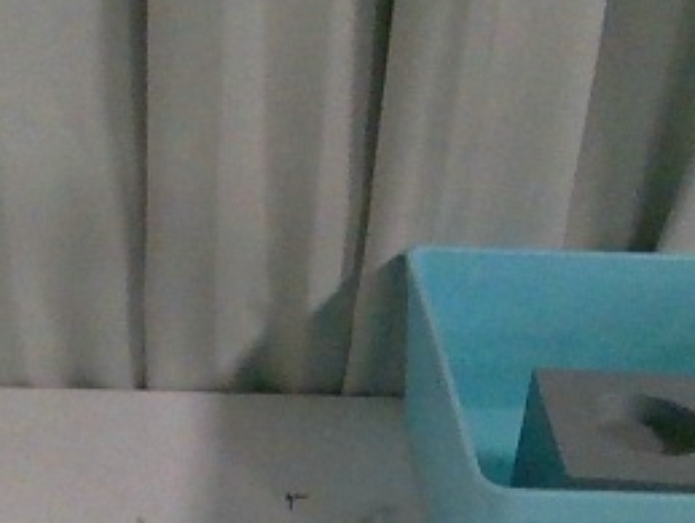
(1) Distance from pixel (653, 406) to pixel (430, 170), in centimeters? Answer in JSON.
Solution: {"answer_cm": 16.8}
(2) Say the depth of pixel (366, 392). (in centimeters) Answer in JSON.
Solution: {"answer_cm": 66.0}
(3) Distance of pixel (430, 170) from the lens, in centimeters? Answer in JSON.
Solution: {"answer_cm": 58.4}
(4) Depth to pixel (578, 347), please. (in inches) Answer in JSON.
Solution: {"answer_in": 25.2}
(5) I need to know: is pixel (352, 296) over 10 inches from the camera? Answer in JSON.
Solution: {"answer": true}
